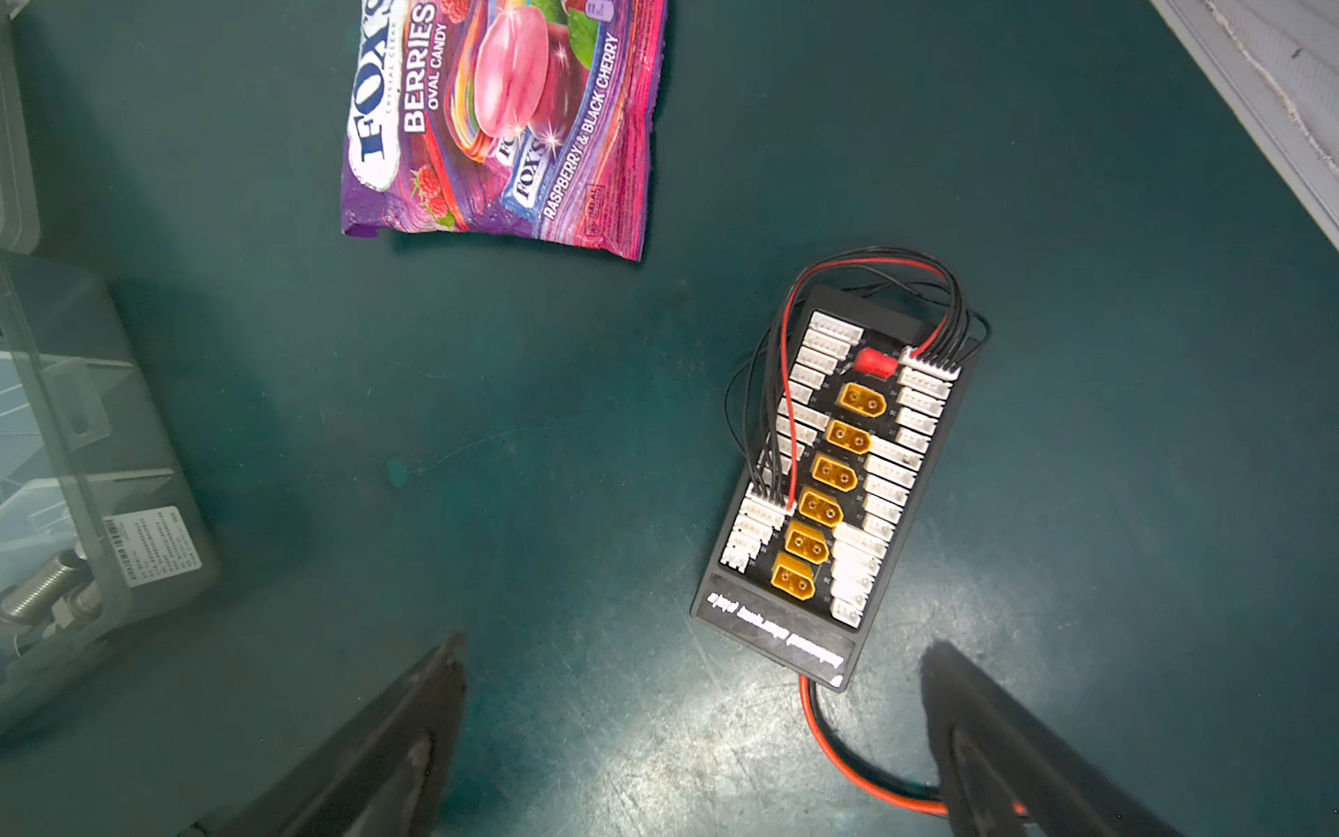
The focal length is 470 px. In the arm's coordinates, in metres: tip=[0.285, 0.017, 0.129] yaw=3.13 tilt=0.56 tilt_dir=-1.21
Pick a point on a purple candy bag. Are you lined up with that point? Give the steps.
Purple candy bag: at (507, 123)
Going straight down, the gripper lands at: (740, 548)
Gap right in the image ≈ -0.096 m
Gap up in the image ≈ 0.168 m
Image right, in the arm's axes = (cos(yaw), sin(yaw)) = (cos(3.13), sin(3.13)) = (-1.000, 0.012)
Image up, in the arm's axes = (-sin(yaw), cos(yaw)) = (-0.012, -1.000)
Move = gap right · image right + gap up · image up = -0.096 · (-1.000, 0.012) + 0.168 · (-0.012, -1.000) = (0.094, -0.169) m
Target = tip + move = (0.285, 0.017) + (0.094, -0.169) = (0.379, -0.152) m
Length of the move = √(0.094² + (-0.169)²) = 0.193 m
Lined up (within 0.02 m)? 0.193 ≥ 0.02, so no
